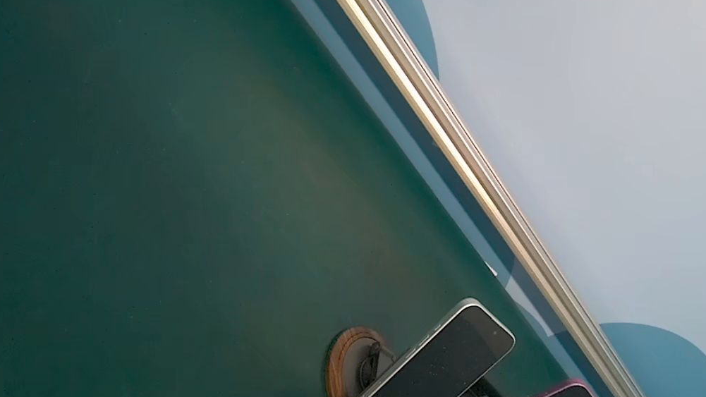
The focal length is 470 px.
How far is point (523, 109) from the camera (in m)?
0.515
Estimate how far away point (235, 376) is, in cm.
33.2
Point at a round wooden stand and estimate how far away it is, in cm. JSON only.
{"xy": [345, 373], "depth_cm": 39.4}
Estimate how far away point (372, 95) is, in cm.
54.2
